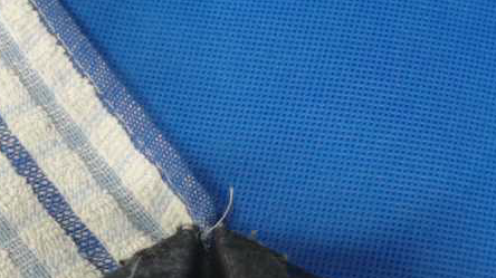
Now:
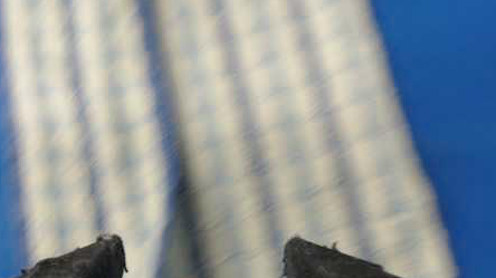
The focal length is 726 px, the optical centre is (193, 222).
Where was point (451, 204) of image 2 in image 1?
out of view
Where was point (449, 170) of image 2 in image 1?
out of view
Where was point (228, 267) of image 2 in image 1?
out of view
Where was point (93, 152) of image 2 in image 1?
out of view
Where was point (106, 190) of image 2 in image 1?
out of view
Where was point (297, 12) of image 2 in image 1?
out of view
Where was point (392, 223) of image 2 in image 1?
out of view
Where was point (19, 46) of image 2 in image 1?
out of view
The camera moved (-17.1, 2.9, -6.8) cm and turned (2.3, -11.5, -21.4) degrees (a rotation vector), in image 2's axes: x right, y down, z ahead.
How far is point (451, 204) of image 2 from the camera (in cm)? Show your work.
In image 1: out of view, so can't triangulate
Estimated depth ≈ 24.7 cm
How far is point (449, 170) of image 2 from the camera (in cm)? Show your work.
In image 1: out of view, so can't triangulate
Estimated depth ≈ 25.1 cm
